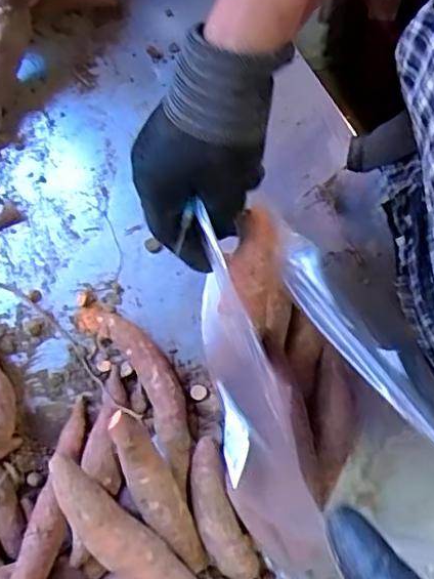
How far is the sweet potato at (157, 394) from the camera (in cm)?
45.5
